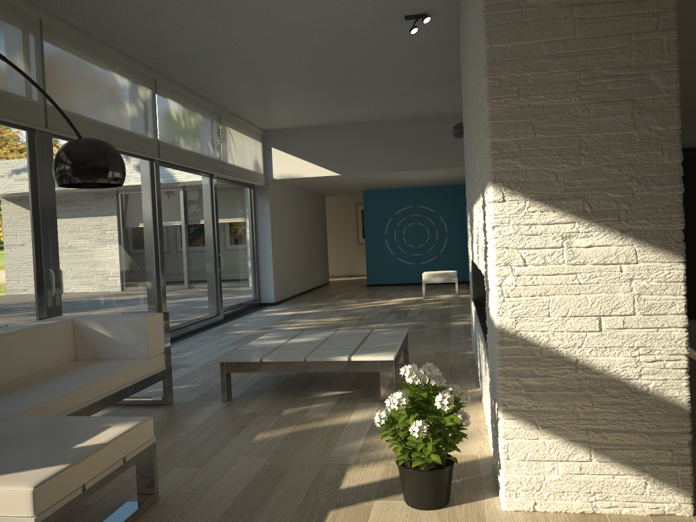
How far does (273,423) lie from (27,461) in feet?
5.67

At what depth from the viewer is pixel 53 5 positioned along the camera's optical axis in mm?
4771

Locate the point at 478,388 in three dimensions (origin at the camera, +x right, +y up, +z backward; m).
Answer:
(0.92, -0.96, -4.27)

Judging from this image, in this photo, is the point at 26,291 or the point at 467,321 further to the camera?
the point at 467,321

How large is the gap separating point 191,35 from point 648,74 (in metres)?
4.43

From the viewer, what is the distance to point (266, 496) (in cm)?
261

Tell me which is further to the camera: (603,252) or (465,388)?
(465,388)

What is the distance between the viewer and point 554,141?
2299mm

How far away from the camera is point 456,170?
1045cm

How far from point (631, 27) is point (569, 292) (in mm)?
1012

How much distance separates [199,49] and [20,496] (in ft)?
16.4

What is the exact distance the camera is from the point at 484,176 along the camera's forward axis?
2.64m

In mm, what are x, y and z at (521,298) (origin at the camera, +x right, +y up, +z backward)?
(673, -176, -2337)

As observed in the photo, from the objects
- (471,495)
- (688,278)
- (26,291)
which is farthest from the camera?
(688,278)

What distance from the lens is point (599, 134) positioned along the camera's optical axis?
227 cm

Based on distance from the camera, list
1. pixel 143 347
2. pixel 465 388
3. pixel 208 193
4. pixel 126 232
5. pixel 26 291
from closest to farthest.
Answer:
pixel 143 347 → pixel 465 388 → pixel 26 291 → pixel 126 232 → pixel 208 193

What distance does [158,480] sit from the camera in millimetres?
2626

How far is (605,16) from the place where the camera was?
2.26 metres

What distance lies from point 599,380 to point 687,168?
5.59 meters

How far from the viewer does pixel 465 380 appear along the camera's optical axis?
450cm

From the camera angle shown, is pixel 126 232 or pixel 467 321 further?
pixel 467 321

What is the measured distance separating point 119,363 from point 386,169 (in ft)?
22.8

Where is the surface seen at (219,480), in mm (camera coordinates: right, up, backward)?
(-600, -1061, -2808)
